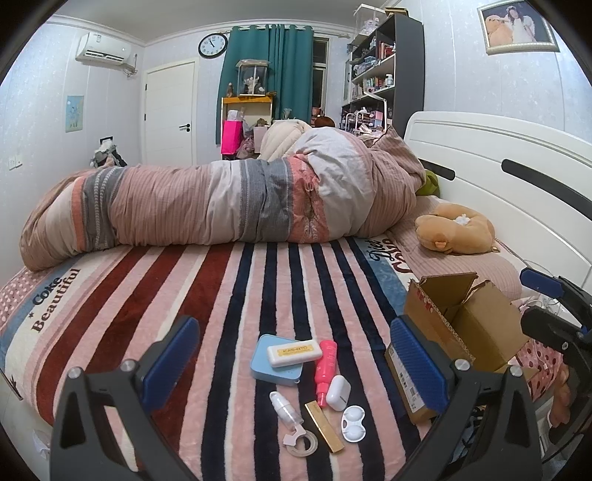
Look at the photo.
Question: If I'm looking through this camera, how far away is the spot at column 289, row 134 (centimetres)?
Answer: 179.8 cm

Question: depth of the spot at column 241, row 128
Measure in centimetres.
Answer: 236.8 cm

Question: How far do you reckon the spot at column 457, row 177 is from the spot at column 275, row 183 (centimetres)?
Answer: 88.3 cm

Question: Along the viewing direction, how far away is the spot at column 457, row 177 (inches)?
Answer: 33.5 in

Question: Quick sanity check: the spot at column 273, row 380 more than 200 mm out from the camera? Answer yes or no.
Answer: yes

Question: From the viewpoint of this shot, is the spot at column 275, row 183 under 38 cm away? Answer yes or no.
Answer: no

